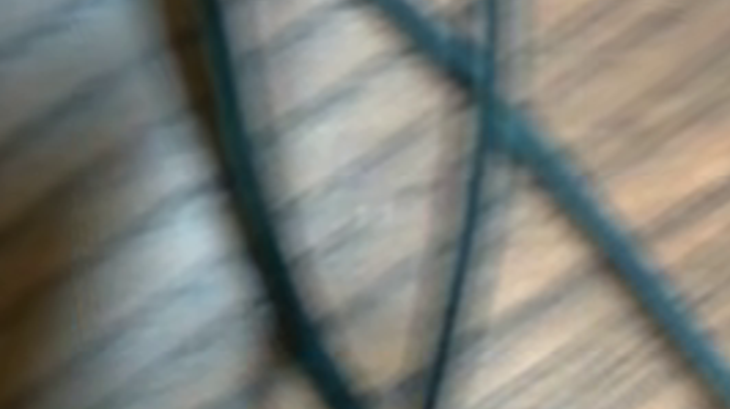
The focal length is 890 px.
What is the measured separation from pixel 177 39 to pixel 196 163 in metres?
0.013

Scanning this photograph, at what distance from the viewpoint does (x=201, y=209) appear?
0.098 metres

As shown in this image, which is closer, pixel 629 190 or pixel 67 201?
pixel 67 201

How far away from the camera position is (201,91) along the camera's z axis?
0.320ft

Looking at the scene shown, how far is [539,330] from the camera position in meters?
0.118

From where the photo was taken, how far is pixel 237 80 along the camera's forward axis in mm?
99

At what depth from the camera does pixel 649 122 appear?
12.2 centimetres

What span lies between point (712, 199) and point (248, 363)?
72 mm

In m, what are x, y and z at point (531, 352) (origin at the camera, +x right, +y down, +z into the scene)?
(0.023, 0.020, 0.118)

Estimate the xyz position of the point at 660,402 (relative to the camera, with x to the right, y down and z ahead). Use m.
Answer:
(0.044, 0.029, 0.129)

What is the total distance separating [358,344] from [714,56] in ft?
0.215

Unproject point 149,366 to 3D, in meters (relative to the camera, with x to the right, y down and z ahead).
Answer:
(-0.023, 0.018, 0.098)

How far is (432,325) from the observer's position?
4.39 inches

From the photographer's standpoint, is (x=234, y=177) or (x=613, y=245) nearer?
(x=234, y=177)

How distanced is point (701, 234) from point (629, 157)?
0.018m

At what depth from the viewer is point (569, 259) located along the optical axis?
11.9 centimetres

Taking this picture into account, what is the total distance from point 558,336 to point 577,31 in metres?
0.040

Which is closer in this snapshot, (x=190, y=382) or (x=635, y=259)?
(x=190, y=382)

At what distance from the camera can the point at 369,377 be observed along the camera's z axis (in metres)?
0.109

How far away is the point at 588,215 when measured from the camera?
0.119 m
